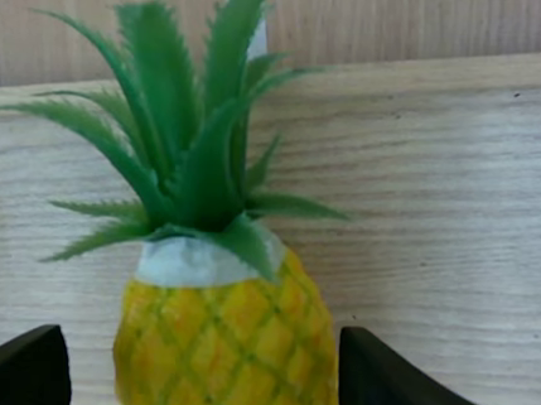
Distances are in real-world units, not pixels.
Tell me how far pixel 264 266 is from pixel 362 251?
0.173ft

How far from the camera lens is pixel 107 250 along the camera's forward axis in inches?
6.28

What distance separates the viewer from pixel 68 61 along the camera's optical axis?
6.31 inches

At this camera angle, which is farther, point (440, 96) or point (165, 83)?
point (440, 96)

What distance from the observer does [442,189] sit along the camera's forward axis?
5.79 inches

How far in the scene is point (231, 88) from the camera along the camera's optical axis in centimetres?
10.6

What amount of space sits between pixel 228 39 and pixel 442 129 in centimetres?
7.1

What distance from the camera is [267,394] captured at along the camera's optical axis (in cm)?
10.5

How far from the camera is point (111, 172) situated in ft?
0.510

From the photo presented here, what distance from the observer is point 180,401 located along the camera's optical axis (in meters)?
0.104

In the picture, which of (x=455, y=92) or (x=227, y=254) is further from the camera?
(x=455, y=92)

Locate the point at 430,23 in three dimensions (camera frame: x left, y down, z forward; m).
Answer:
(-0.048, -0.054, 0.148)

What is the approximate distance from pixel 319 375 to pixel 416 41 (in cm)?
10.2

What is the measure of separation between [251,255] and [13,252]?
0.099 m

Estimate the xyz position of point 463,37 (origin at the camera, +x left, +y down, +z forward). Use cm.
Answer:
(-5.8, -5.0, 14.8)

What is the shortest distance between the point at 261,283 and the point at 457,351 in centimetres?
8.1

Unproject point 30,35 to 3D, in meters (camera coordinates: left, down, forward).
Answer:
(0.079, -0.055, 0.160)

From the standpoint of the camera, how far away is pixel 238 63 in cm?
10.7

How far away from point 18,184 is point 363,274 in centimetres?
11.6

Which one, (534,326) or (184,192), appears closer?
(184,192)

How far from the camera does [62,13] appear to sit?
0.519 feet
